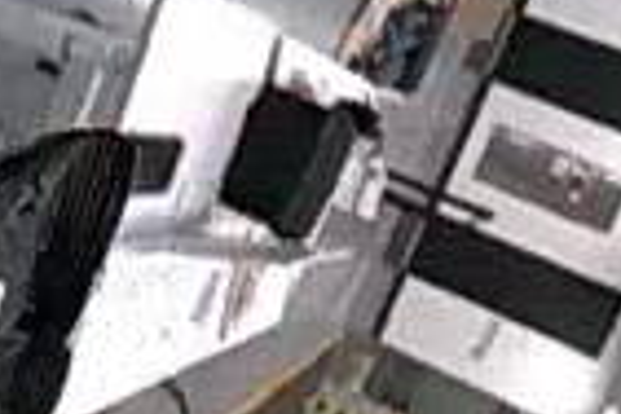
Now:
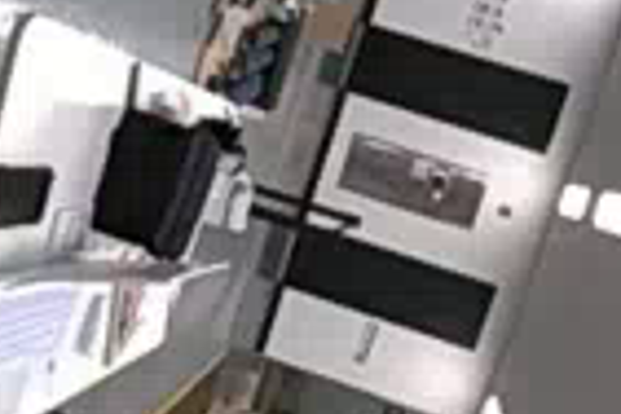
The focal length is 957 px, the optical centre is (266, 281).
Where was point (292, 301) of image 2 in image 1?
[414, 290]
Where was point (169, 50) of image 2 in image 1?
[312, 26]
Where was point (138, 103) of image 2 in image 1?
[277, 79]
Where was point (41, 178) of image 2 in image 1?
[172, 148]
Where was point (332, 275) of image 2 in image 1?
[457, 267]
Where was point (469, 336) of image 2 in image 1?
[593, 344]
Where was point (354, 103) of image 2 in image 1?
[497, 94]
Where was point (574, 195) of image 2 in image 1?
out of view
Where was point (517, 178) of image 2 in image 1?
out of view
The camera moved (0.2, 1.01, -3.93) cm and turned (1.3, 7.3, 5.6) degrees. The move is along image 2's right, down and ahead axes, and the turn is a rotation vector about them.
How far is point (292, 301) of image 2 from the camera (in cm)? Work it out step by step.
Same point in image 1: (414, 290)
Lens distortion: small
Without the rotation = (414, 290) rotated by (-1.3, -7.3, -5.6) degrees = (292, 303)
Shift in y = 303 - 301 = 2 px, too small to triangulate
Depth ~ 941.4 cm
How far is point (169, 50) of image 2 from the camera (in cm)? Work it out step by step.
Same point in image 1: (312, 26)
Lens distortion: small
Without the rotation = (312, 26) rotated by (-1.3, -7.3, -5.6) degrees = (166, 51)
Shift in x = 166 - 169 = -3 px, too small to triangulate
Depth ~ 404.7 cm
